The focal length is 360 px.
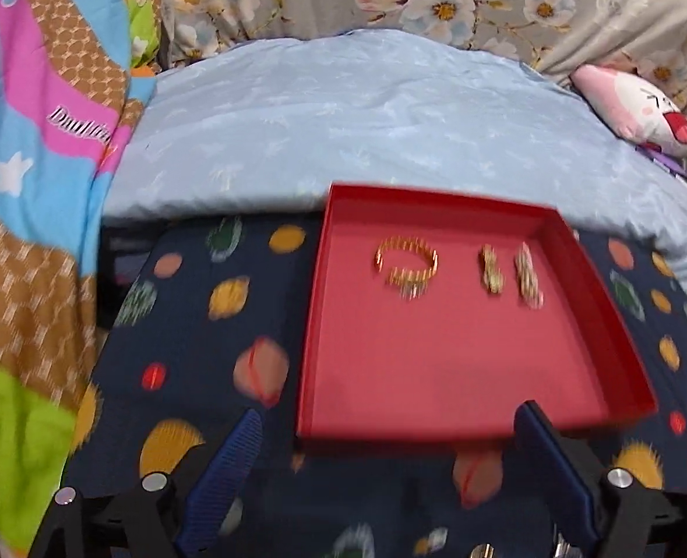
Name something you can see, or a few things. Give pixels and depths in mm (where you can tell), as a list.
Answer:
- gold bracelet [407, 272]
- pink plush [648, 109]: 629 mm
- red tray [607, 336]: 235 mm
- light blue pillow [362, 120]: 486 mm

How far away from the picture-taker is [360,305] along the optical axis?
11.56 inches

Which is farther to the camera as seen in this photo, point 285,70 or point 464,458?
point 285,70

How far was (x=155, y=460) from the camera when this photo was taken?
0.643 ft

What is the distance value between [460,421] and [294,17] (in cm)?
109.1

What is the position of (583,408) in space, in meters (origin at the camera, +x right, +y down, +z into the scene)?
(0.188, 0.101, 0.223)

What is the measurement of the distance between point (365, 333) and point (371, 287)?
0.05 metres

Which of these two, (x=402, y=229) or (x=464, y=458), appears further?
(x=402, y=229)

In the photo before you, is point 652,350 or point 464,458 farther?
point 652,350

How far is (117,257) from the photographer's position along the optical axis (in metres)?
0.35

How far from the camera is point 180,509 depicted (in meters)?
0.06

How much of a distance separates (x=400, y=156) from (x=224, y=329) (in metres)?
0.28

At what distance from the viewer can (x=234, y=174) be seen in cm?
36.8

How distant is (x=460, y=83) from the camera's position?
731mm

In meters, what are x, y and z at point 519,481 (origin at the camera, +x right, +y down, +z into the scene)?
(0.114, 0.134, 0.188)

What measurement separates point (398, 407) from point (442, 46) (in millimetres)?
1029

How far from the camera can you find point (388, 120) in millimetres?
494

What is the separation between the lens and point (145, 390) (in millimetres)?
234
